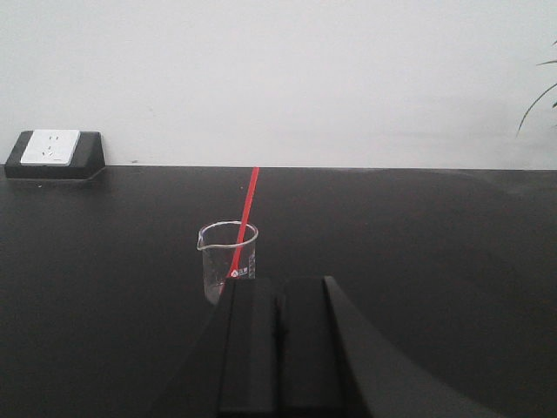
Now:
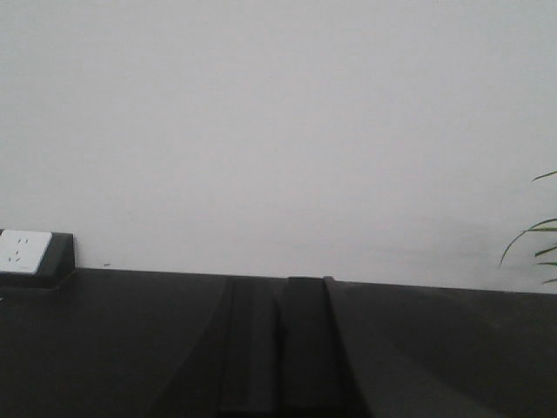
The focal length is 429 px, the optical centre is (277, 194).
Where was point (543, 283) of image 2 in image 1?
out of view
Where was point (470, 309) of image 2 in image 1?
[488, 182]
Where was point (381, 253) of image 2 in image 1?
[399, 138]
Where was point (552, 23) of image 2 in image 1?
out of view
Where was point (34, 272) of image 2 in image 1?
[67, 163]
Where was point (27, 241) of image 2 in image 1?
[57, 138]
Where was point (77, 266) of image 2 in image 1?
[106, 163]
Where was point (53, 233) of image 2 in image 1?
[81, 132]
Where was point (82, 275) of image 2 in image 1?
[112, 171]
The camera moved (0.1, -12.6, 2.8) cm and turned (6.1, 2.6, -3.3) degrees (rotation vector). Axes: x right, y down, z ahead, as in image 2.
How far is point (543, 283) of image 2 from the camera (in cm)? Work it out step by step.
In image 1: out of view, so can't triangulate
Depth by eye ≈ 90.4 cm
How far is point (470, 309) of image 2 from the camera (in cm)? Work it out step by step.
In image 1: (488, 182)
Lens distortion: small
Without the rotation = (488, 182) rotated by (-6.1, -2.6, 3.3) degrees = (464, 239)
Shift in y = 239 - 309 = -70 px
Pixels from centre = 239 - 194 = 45 px
Depth = (focal length * move down - pixels from centre * move ahead) / shift = (429 * (-12.6) - 45 * 2.8) / (-70) = (-5405.4 - 126) / (-70) = -5531.4 / (-70) = 79.0 cm
